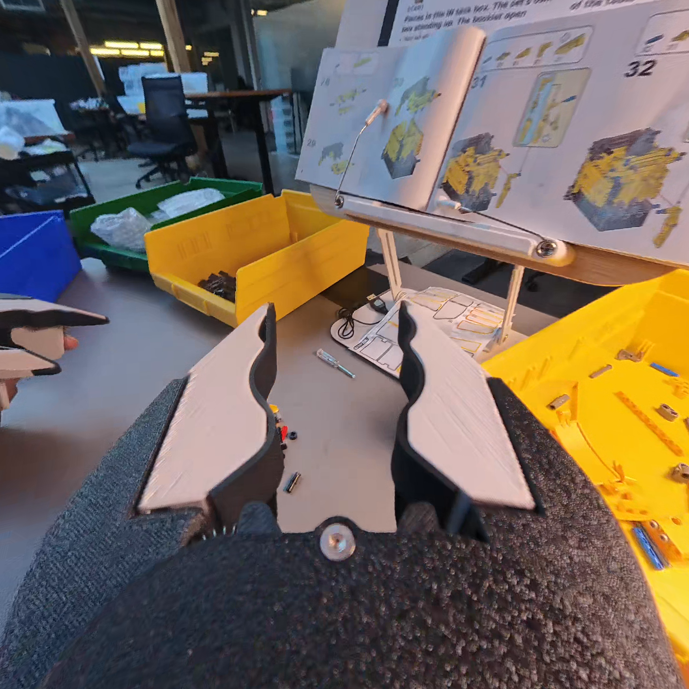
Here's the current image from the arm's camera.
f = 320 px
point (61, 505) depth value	25.5 centimetres
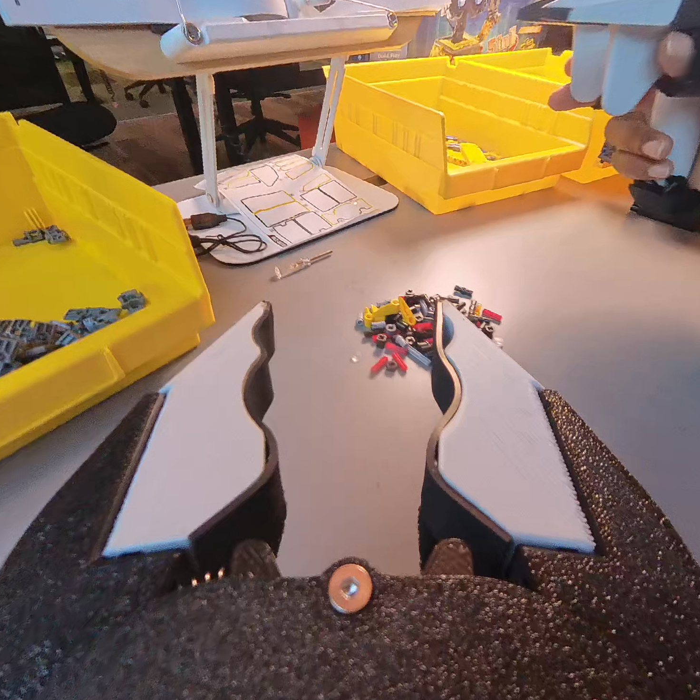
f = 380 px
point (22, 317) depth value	30.2 centimetres
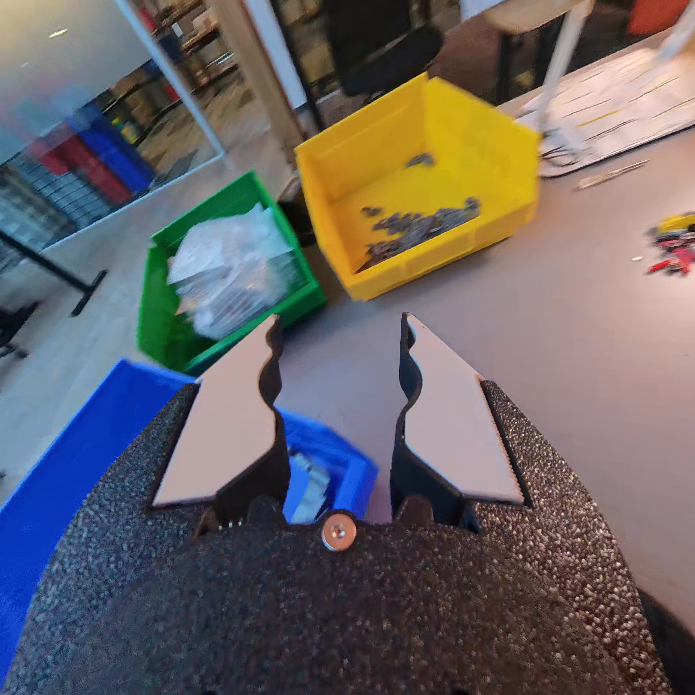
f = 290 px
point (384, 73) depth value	154.5 centimetres
